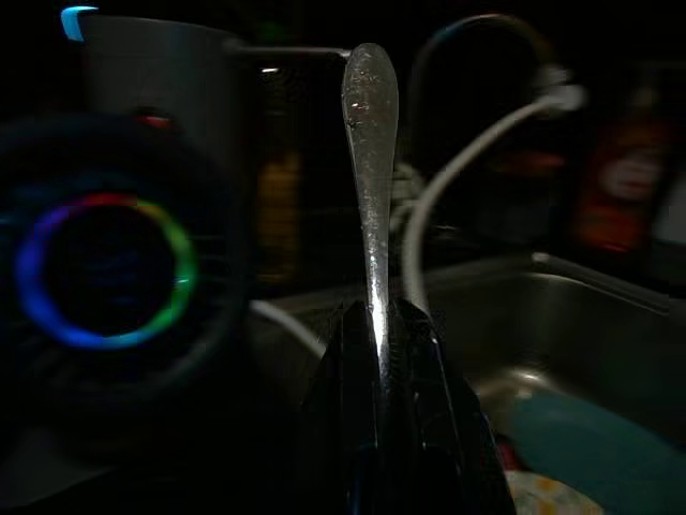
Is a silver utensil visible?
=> yes
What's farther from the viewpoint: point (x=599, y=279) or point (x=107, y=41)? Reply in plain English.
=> point (x=599, y=279)
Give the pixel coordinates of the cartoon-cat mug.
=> I don't see any cartoon-cat mug in this image.
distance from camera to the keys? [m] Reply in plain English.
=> I can't find the keys in this picture.
